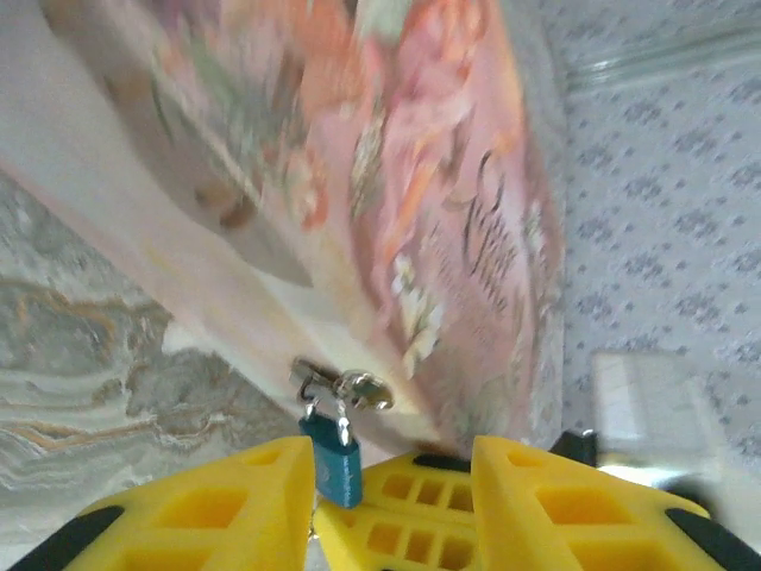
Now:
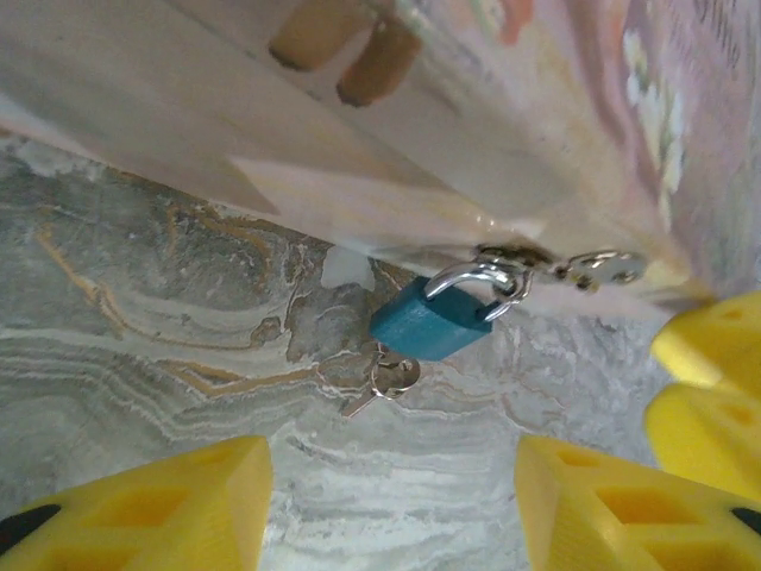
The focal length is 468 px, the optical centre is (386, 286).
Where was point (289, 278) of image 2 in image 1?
[131, 347]
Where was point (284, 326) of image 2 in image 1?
[125, 386]
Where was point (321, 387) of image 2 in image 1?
[158, 436]
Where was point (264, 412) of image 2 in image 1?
[102, 460]
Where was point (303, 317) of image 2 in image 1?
[143, 378]
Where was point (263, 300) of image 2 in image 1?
[105, 366]
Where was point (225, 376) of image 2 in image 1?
[65, 431]
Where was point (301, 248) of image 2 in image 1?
[143, 321]
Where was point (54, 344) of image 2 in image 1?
out of view
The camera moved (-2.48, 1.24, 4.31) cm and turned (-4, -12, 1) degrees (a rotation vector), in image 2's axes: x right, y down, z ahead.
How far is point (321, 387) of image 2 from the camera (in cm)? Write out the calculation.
Match in image 1: (158, 436)
Lens distortion: small
Corrected for the turn = (158, 436) rotated by (4, 12, -1) degrees = (275, 394)
Parallax in x = 275 - 321 = -46 px
Pixels from centre = 275 - 386 = -111 px
Depth = (focal length * move right - pixels from centre * move ahead) / parallax = (468 * (-2.48) - (-111) * 4.31) / (-46) = (-1160.64 - (-478.41)) / (-46) = -682.23 / (-46) = 14.8 cm
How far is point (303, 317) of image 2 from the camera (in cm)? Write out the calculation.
Match in image 1: (143, 378)
Lens distortion: small
Corrected for the turn = (143, 378) rotated by (4, 12, -1) degrees = (260, 342)
Parallax in x = 260 - 303 = -43 px
Pixels from centre = 260 - 386 = -126 px
Depth = (focal length * move right - pixels from centre * move ahead) / parallax = (468 * (-2.48) - (-126) * 4.31) / (-43) = (-1160.64 - (-543.06)) / (-43) = -617.58 / (-43) = 14.4 cm
